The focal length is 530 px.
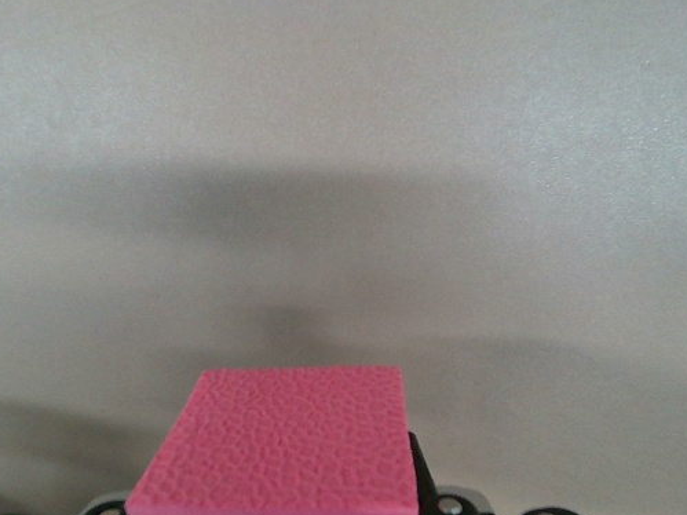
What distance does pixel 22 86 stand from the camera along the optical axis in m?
0.254

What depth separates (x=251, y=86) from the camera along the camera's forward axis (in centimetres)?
23.4

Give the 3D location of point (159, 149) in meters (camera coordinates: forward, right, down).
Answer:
(0.246, -0.086, -0.050)

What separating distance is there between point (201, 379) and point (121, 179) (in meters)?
0.141

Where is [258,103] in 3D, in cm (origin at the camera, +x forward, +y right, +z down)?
(23.5, -3.8, -6.8)

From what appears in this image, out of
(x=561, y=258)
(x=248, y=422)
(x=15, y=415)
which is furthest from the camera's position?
(x=15, y=415)

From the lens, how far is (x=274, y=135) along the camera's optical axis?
0.774 feet

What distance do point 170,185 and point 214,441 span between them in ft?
0.511

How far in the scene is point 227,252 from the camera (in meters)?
0.248

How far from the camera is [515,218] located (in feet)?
0.734

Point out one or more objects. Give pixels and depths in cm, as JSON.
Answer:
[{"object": "pink block", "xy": [281, 468], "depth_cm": 11.2}]

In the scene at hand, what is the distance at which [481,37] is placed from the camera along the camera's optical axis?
0.216 metres

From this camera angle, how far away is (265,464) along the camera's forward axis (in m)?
0.114

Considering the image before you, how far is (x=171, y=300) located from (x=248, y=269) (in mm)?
43

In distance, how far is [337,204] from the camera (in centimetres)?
23.6

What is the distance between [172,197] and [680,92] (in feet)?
0.713

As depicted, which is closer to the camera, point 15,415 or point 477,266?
point 477,266

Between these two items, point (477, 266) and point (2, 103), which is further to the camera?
point (2, 103)
